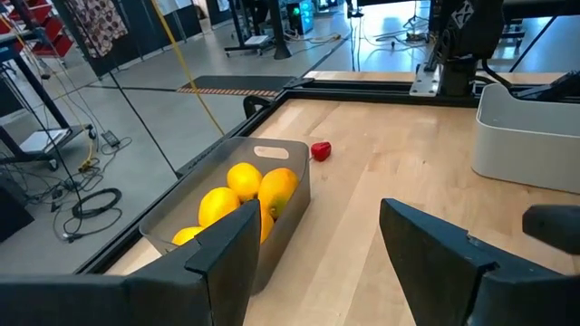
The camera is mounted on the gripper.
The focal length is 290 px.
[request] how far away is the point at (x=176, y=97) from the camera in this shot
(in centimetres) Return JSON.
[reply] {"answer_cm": 342.6}
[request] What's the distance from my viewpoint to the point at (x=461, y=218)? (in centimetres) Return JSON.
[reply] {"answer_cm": 34.2}
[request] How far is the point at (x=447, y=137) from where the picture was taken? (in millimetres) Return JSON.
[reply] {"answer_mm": 480}
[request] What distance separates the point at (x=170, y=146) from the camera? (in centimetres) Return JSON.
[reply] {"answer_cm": 248.2}
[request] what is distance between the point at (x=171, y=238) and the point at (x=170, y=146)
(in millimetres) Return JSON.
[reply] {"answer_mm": 2321}
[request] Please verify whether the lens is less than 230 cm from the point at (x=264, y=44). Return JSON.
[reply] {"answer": false}
